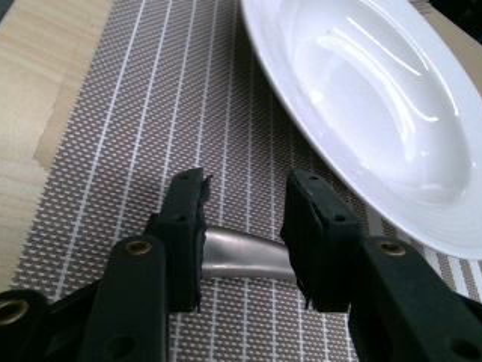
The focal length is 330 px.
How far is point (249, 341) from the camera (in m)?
0.115
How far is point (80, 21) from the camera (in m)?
0.136
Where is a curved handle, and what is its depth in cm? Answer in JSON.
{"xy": [241, 257], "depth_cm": 10.1}
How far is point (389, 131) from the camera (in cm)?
21.3
